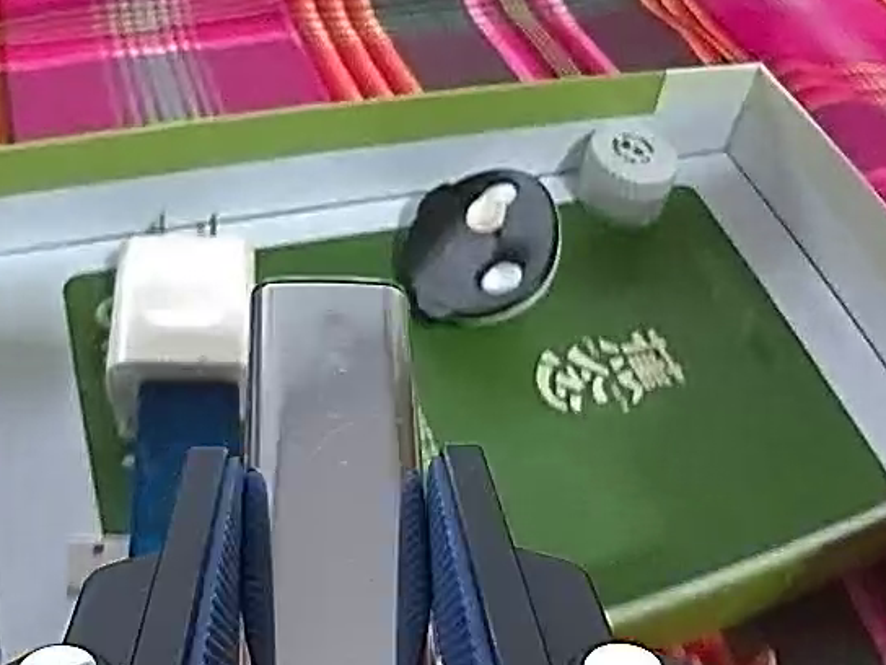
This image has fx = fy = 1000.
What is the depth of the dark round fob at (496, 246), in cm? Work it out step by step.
True size ≈ 4.0 cm
Edge pixels: (399, 246), (557, 246)
Apparent size = 557 - 399 = 158 px
Distance = focal length × true size / apparent size = 1000 × 4.0 / 158 = 25.3 cm
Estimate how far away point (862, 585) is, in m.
0.20
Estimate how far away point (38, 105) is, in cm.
29.7
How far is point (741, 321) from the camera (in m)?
0.25
